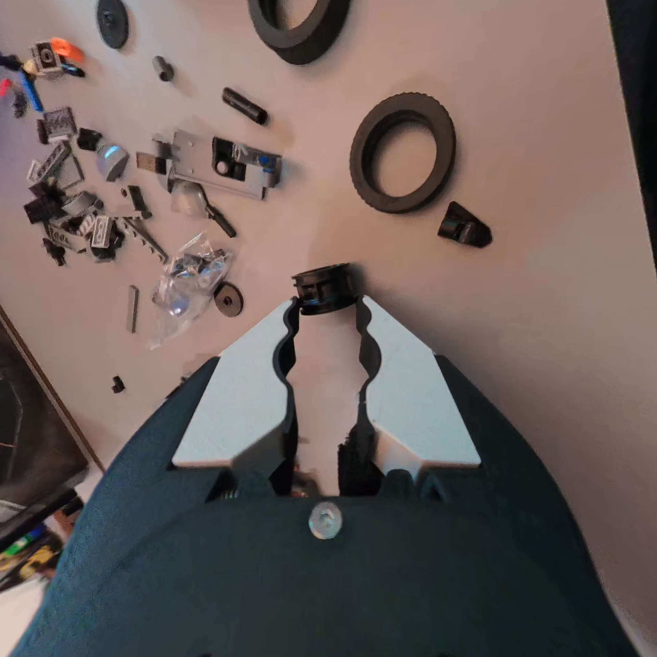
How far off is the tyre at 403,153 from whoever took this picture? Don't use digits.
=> Twelve centimetres.
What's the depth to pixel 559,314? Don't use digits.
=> Twelve centimetres.
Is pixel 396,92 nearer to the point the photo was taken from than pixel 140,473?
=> No.
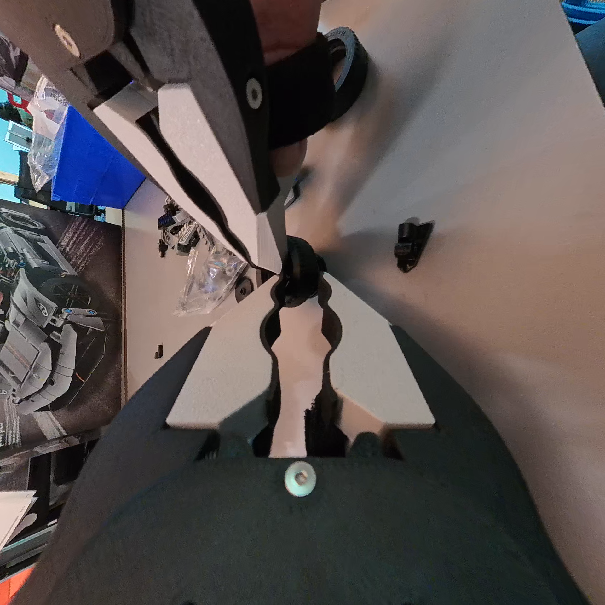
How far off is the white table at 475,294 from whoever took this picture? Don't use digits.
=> Eleven centimetres.
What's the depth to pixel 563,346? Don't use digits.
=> Nine centimetres.
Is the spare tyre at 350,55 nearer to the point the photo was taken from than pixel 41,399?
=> Yes.
